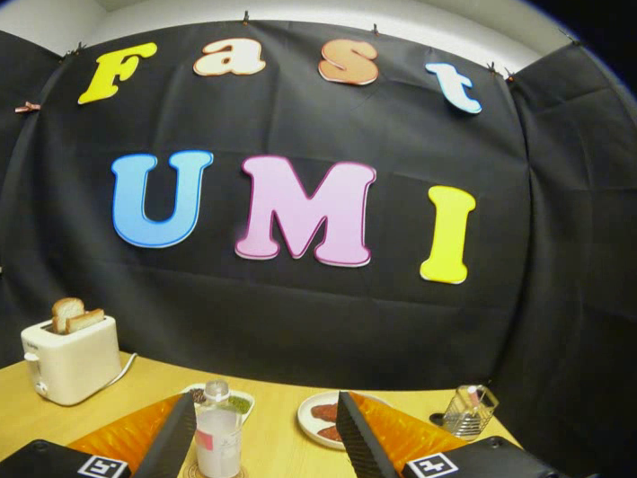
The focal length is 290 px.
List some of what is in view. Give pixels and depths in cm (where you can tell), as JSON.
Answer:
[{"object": "small dish", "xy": [237, 400]}, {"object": "cream toaster", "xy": [72, 357], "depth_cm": 34.3}, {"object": "clear glass cup", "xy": [470, 411]}, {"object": "small clear bottle", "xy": [216, 434]}, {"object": "white plate", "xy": [318, 418], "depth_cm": 41.3}]

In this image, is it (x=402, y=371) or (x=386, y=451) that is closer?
(x=386, y=451)

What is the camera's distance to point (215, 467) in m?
0.222

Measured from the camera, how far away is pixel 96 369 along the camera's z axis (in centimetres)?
40.6

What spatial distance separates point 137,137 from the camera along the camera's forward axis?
74.0 centimetres

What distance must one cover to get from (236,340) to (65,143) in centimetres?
102.1

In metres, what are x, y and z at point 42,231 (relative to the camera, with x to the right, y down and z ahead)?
(-0.958, -0.078, 0.704)

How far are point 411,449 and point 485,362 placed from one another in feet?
2.954

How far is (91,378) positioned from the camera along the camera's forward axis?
383 mm

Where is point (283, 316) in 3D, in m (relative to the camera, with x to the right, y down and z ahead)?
(-0.086, 0.226, 0.721)

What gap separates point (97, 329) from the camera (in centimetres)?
43.4

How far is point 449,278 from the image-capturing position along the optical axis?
2.453ft

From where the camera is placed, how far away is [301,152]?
756 mm

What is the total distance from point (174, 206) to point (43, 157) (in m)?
0.704

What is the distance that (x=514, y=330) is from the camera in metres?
0.732

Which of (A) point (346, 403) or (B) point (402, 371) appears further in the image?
(B) point (402, 371)

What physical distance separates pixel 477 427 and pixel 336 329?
454mm

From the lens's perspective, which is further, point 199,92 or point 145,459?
point 199,92
